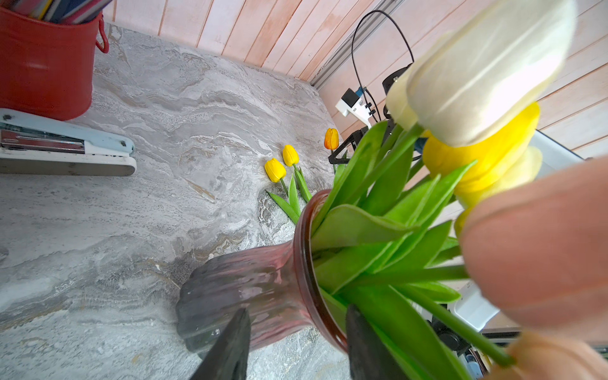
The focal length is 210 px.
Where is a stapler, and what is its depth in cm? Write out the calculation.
Location: (45, 145)
Endpoints: (67, 174), (68, 123)
Size in pixels = √((68 − 67)² + (174 − 123)²) = 51 px
True size ≈ 4.9 cm
Depth = focal length × true size / size in pixels = 210 × 4.9 / 51 = 20.2 cm
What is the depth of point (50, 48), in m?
0.174
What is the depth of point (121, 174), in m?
0.249
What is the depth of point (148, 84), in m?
0.327
